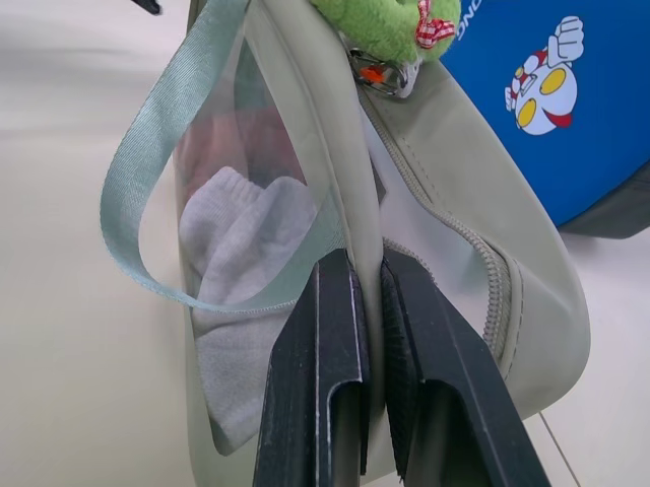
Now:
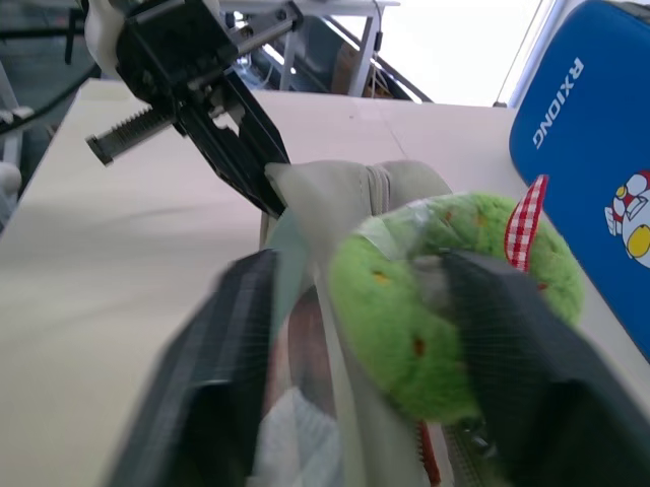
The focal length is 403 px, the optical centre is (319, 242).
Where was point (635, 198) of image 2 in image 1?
[528, 76]
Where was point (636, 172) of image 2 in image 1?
[532, 54]
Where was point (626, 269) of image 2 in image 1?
[514, 139]
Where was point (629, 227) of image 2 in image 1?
[521, 102]
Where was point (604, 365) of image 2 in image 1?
on the gripper
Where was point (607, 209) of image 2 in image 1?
[507, 89]
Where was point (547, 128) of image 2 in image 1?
[469, 18]
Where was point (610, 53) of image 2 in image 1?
out of view
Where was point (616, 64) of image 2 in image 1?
out of view
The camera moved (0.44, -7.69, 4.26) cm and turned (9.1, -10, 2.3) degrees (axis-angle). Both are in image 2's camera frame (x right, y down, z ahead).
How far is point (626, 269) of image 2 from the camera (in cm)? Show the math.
Same point in image 1: (514, 139)
Lens distortion: small
Corrected for the turn = (514, 139) rotated by (-9.1, 10, -2.3) degrees = (598, 188)
Disparity in y = 188 − 269 = -81 px
Pixels from centre = 188 − 242 = -54 px
Depth = (focal length × move down − pixels from centre × move ahead) / disparity = (403 × (-7.69) − (-54) × 4.26) / (-81) = (-3099.07 − (-230.04)) / (-81) = -2869.03 / (-81) = 35.4 cm
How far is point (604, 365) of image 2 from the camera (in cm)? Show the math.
Same point in image 1: it moves with the camera, so can't triangulate
Depth by eye ≈ 6.6 cm
